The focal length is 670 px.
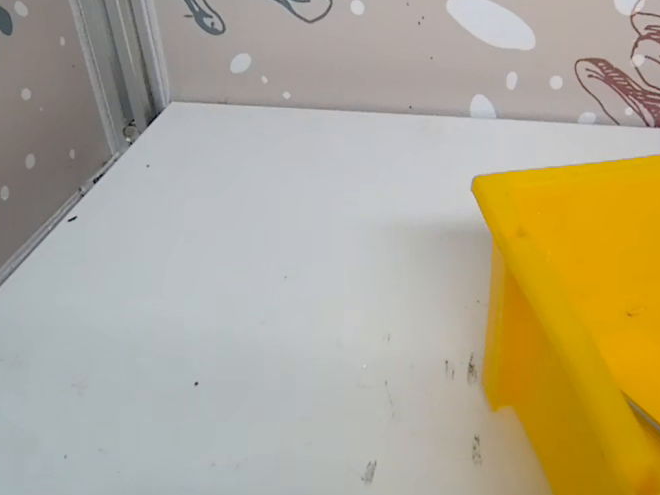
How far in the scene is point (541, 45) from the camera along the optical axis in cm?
45.5

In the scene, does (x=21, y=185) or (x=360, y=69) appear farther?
(x=360, y=69)

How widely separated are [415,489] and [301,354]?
0.079m

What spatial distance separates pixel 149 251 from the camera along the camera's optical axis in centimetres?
36.2

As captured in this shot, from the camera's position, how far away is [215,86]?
53.1cm

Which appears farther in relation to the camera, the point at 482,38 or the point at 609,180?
the point at 482,38

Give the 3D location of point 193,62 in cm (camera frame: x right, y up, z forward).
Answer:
(-10.4, 13.6, 52.4)

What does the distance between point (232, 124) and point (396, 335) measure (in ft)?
0.734

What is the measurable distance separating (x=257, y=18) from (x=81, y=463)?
0.330 meters

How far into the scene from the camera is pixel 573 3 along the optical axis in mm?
435

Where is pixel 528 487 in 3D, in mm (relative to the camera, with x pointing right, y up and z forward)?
(70, -77, 236)

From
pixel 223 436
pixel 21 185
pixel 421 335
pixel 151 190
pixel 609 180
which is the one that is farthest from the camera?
pixel 21 185

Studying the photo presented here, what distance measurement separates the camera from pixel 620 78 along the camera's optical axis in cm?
45.3

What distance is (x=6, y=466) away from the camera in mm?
266

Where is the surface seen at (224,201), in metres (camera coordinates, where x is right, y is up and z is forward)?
(-0.060, 0.026, 0.392)

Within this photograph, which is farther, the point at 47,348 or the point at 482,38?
the point at 482,38

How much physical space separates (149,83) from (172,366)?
0.292m

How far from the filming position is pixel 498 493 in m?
0.236

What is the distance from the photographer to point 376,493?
0.790 ft

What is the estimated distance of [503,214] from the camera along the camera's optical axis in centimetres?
22.6

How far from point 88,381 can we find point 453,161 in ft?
0.765

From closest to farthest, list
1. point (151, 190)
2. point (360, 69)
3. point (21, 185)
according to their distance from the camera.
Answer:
point (151, 190)
point (21, 185)
point (360, 69)

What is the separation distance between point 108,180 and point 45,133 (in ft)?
0.275
